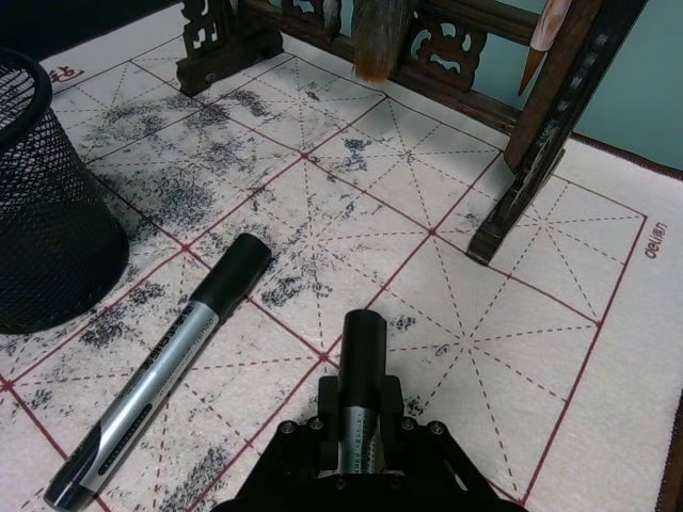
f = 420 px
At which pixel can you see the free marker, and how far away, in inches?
(172, 373), 7.1in
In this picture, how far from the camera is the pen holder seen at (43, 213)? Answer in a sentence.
Its depth is about 6.6in.
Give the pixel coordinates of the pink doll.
The camera can't see the pink doll from here.
